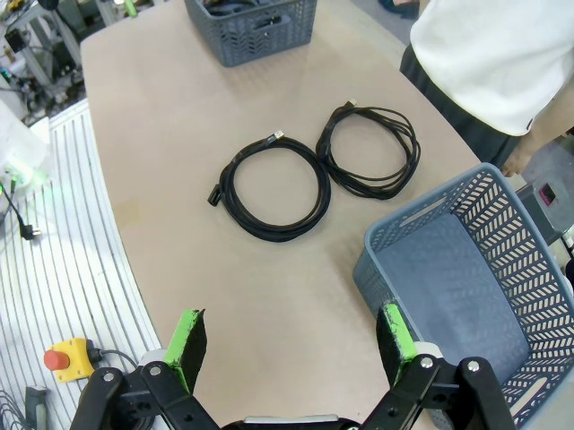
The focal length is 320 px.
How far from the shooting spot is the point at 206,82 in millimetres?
571

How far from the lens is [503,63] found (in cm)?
42.2

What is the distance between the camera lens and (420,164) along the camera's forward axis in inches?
19.94

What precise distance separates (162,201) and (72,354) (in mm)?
330

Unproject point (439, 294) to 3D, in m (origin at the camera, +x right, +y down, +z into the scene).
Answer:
(0.216, 0.104, 0.420)

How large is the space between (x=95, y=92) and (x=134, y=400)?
27.24 inches

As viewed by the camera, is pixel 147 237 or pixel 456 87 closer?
pixel 147 237

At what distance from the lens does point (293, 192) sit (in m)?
0.481

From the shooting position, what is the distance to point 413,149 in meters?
0.482

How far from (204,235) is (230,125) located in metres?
0.197

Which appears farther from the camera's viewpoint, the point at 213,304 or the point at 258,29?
the point at 258,29

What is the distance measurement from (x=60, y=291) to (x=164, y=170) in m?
0.360

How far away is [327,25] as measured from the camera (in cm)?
65.1

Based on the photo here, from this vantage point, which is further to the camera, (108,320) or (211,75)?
(211,75)

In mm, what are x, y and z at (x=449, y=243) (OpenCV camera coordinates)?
(244, 33, 449)

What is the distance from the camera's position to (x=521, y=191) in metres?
1.083

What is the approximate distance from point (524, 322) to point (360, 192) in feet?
1.094

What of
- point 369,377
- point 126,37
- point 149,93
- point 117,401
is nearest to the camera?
point 117,401

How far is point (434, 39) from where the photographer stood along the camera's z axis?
52.2 centimetres

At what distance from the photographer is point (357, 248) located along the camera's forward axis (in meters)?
0.449

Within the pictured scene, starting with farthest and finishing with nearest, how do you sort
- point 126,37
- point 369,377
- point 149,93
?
1. point 126,37
2. point 149,93
3. point 369,377

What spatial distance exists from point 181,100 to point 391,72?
1.370ft

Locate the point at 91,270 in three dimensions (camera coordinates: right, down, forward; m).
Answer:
(-0.394, 0.100, 0.568)
